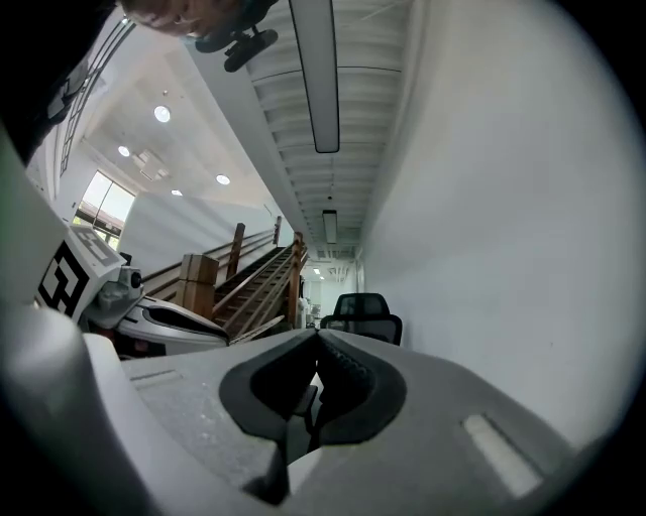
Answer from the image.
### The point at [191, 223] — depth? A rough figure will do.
89 in.

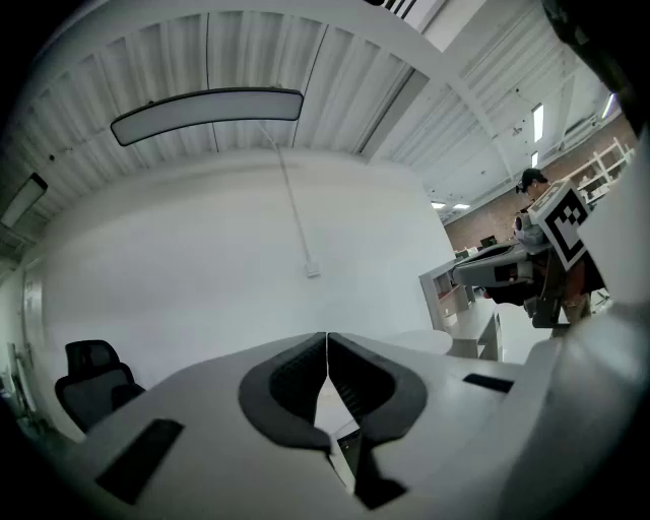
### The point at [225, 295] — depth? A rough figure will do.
32 in.

